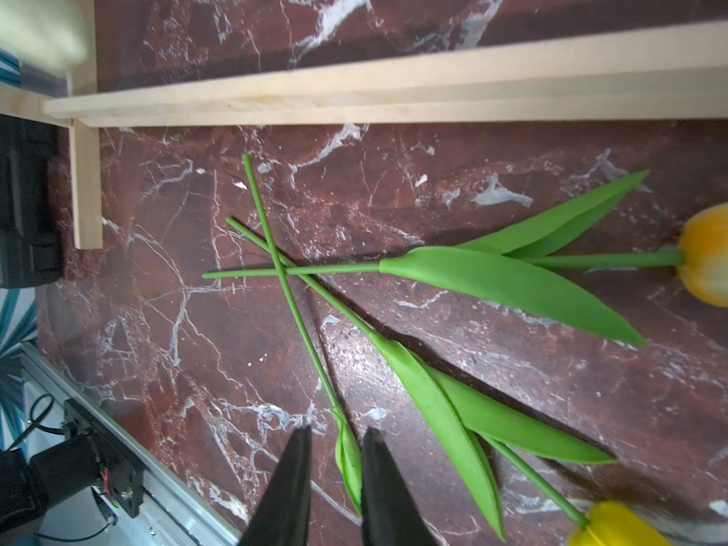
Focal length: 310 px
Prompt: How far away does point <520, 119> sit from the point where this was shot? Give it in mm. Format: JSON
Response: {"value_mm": 148}

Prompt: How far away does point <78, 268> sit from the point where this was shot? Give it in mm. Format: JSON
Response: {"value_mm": 374}

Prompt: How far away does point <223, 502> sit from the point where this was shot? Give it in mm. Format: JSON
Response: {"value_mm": 288}

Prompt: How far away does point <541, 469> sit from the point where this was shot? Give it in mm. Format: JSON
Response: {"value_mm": 168}

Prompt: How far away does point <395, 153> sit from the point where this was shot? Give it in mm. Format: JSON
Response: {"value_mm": 180}

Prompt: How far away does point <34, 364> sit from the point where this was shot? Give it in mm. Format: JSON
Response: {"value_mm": 487}

